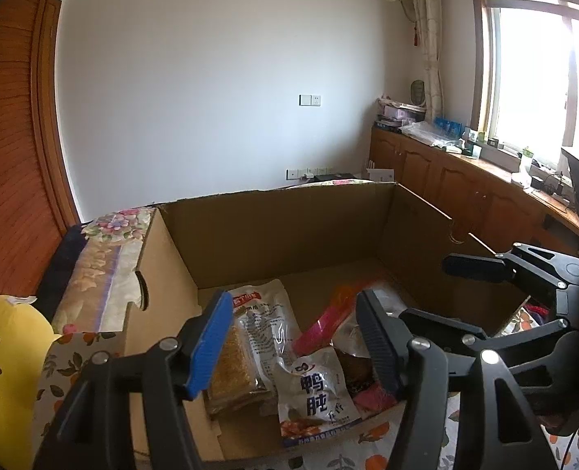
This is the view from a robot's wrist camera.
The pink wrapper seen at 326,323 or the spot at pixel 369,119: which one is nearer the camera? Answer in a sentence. Between the spot at pixel 369,119 and the pink wrapper seen at 326,323, the nearer to the camera turns out to be the pink wrapper seen at 326,323.
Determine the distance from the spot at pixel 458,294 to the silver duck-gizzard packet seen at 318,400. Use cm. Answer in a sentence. The estimated distance from the silver duck-gizzard packet seen at 318,400 to the spot at pixel 458,294 is 18.7 centimeters.
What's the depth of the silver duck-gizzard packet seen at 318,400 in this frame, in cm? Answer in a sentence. The image puts the silver duck-gizzard packet seen at 318,400 at a depth of 15.4 centimeters.
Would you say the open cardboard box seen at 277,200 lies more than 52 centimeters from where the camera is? No
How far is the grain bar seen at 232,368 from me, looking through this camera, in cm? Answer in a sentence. Looking through the camera, the grain bar seen at 232,368 is about 18.9 centimeters away.
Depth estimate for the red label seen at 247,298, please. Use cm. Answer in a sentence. In this image, the depth of the red label seen at 247,298 is roughly 28.6 centimeters.
